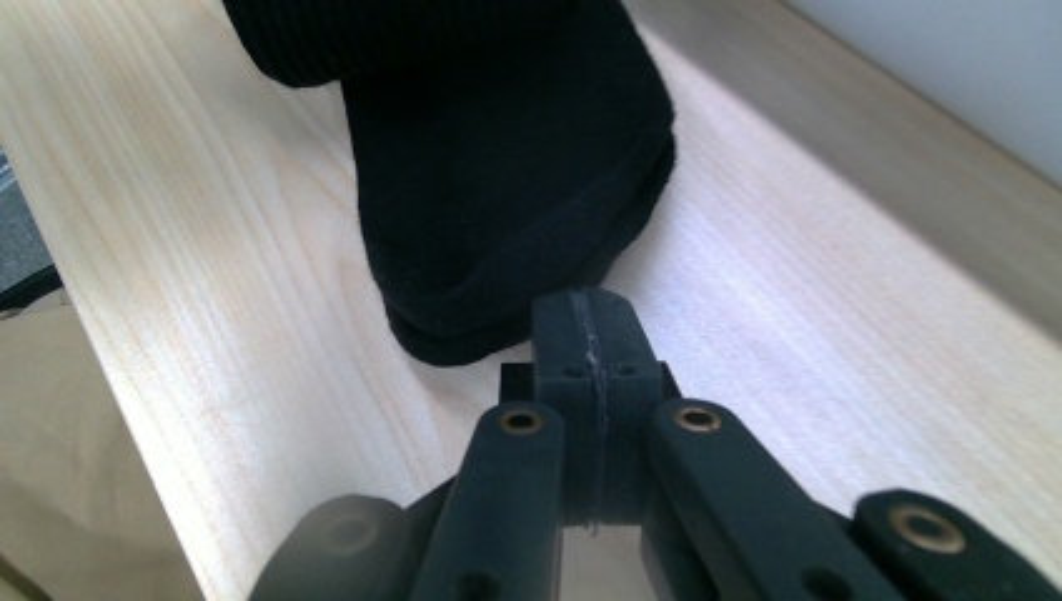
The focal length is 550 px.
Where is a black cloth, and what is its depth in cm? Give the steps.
Position in the image: (509, 118)
Edges: (359, 178), (634, 34)
Size in pixels = sqrt((634 - 359)**2 + (178 - 34)**2) = 310 px
Actual size ~ 7.9 cm
Depth = focal length * actual size / size in pixels = 550 * 7.9 / 310 = 14.0 cm
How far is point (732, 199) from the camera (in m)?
0.132
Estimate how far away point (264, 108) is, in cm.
16.5
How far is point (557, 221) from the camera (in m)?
0.105
